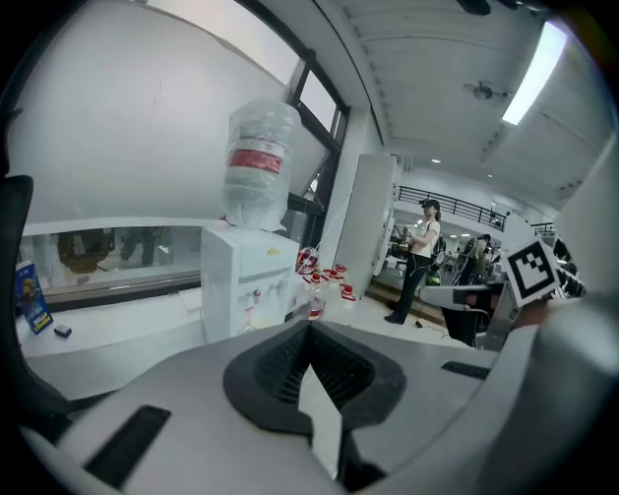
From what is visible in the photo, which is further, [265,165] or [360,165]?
[360,165]

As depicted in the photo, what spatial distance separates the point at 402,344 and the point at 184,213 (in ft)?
3.37

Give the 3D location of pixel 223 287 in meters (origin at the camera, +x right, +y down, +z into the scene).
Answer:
(-0.274, 0.129, 0.429)

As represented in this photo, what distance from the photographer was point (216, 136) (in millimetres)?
687

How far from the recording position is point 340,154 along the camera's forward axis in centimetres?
166.0

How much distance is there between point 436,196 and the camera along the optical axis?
4.88 meters

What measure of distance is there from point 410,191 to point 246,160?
7.01 m

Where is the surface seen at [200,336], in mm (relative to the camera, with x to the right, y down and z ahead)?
(-557, 452, 588)

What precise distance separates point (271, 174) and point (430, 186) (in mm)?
7155

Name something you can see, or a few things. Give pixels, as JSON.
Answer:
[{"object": "white water dispenser", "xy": [248, 281]}, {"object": "upturned clear bottle", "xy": [260, 161]}]

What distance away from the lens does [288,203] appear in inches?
52.29

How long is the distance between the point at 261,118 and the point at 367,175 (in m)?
1.43

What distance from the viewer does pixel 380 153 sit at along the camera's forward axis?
2.27 metres

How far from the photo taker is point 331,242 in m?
1.73

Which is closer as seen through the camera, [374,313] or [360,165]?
[360,165]

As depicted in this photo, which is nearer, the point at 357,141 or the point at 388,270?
the point at 357,141

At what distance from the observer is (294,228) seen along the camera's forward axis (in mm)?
1736

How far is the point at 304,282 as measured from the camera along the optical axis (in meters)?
1.24
